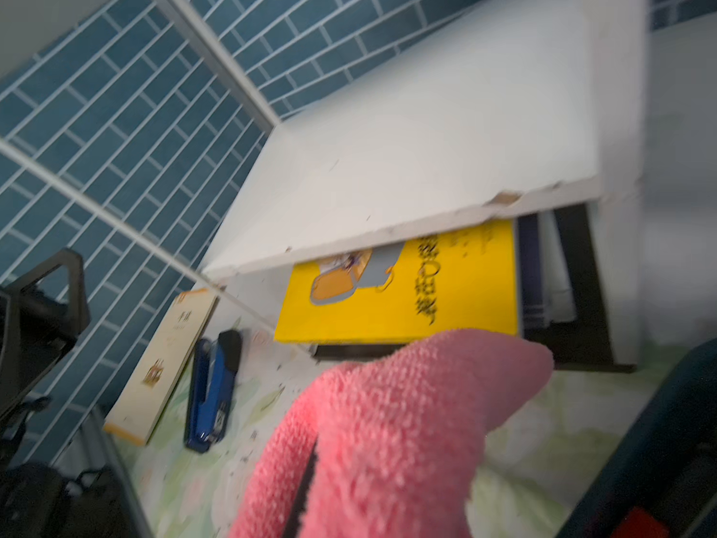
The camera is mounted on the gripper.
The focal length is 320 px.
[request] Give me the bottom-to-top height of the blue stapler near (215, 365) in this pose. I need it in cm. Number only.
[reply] 3.5
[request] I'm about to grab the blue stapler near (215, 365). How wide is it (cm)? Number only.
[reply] 5.5
